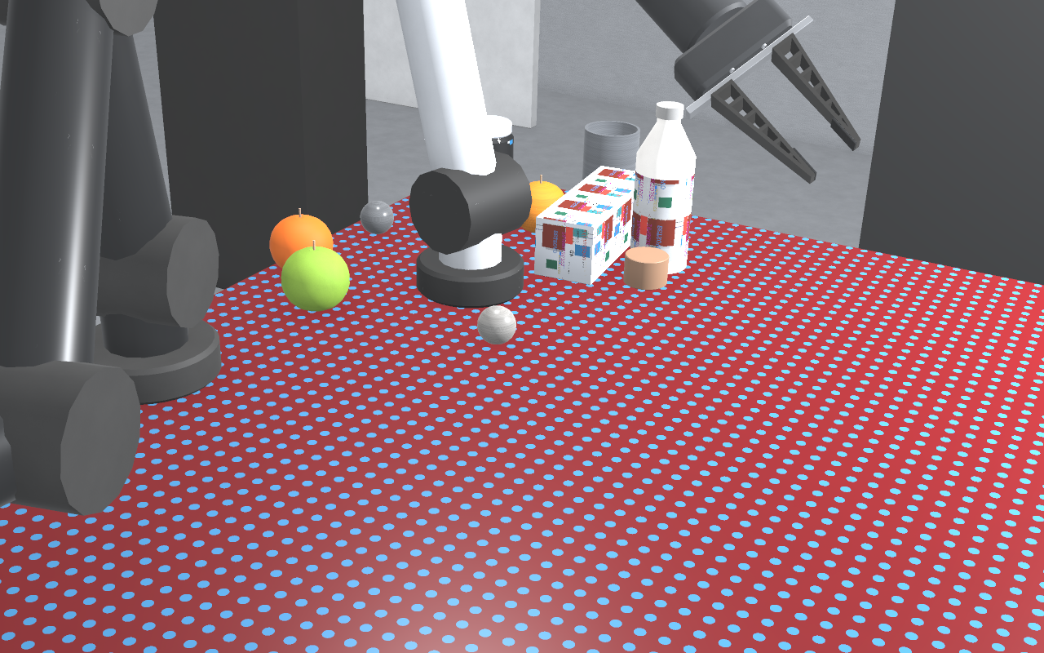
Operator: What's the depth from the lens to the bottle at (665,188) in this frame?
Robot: ~1.39 m
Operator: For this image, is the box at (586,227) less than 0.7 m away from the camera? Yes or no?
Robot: No
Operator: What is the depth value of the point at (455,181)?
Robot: ~1.28 m
